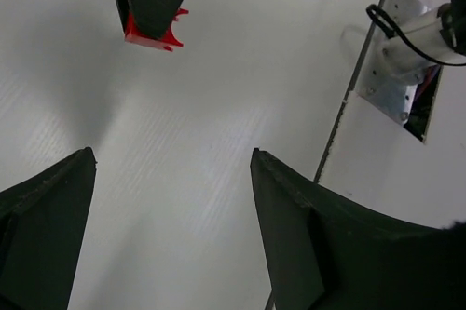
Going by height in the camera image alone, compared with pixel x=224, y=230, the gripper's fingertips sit higher.
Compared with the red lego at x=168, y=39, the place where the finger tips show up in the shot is lower.
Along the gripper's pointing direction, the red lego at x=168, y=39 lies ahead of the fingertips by 4.1 cm.
